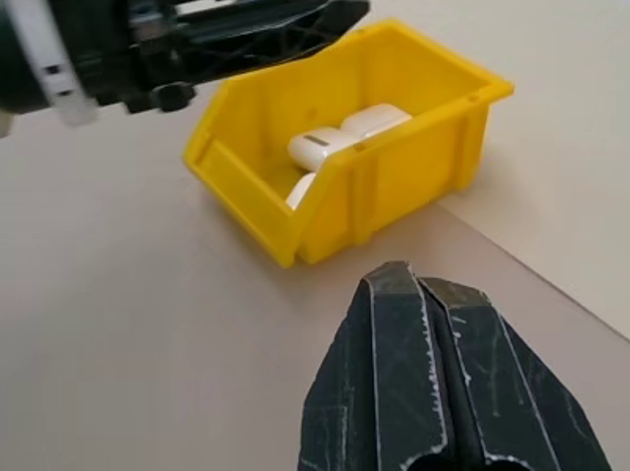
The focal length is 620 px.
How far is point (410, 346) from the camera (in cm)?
6.9
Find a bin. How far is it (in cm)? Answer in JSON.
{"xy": [347, 157], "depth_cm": 30.7}
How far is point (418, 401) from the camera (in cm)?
6.3
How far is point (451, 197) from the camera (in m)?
0.42
